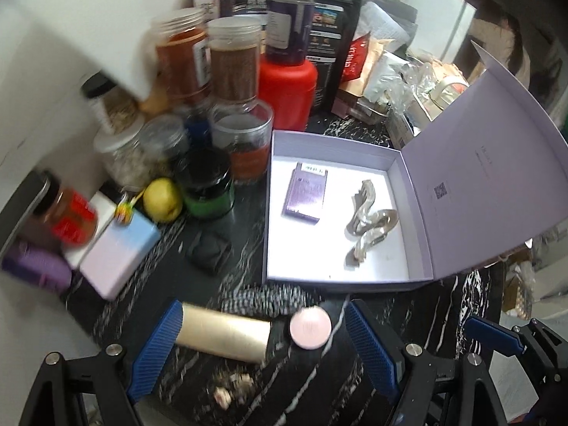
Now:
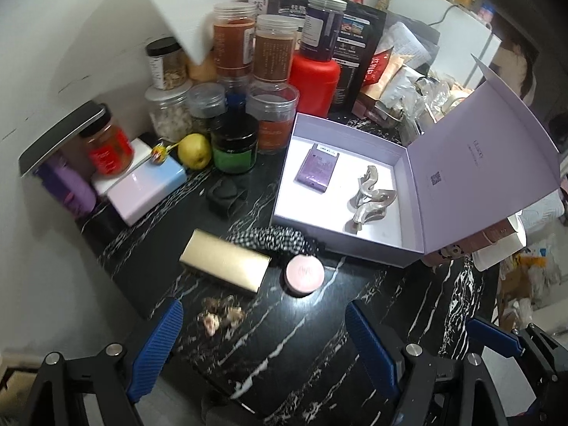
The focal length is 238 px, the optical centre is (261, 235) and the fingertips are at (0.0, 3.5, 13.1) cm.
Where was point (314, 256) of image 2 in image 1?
[317, 305]
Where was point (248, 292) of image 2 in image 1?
[254, 360]
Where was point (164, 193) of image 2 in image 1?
[139, 258]
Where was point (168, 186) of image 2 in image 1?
[142, 250]
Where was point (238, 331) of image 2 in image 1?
[251, 394]
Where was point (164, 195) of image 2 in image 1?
[140, 259]
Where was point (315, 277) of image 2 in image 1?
[322, 331]
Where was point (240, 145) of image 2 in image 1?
[213, 191]
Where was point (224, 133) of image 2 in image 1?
[192, 179]
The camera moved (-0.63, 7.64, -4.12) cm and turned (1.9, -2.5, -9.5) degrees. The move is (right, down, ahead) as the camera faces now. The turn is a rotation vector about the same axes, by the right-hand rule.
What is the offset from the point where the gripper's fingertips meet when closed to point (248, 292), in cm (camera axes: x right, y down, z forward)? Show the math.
Match in image 1: (254, 360)
Lens distortion: too large to triangulate
Depth ≈ 27.6 cm
Right of the camera = (x - centre x) × depth / focal length = (248 - 261) × 27.6 / 238 = -1.5 cm
Down from the camera = (y - centre y) × depth / focal length = (292 - 235) × 27.6 / 238 = 6.6 cm
From the fingertips = (right, down, depth) - fingertips = (-1.5, 6.6, 27.6) - (0.0, 3.5, 13.1) = (-1.5, 3.1, 14.5) cm
Between the fingers? no
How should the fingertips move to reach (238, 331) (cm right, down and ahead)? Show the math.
Match in image 1: (251, 394)
Lens distortion: too large to triangulate
Depth ≈ 27.4 cm
Right of the camera ≈ -2.8 cm
Down from the camera ≈ 11.8 cm
From the fingertips = (right, down, depth) - fingertips = (-2.8, 11.8, 27.4) - (0.0, 3.5, 13.1) = (-2.8, 8.3, 14.3) cm
Between the fingers? no
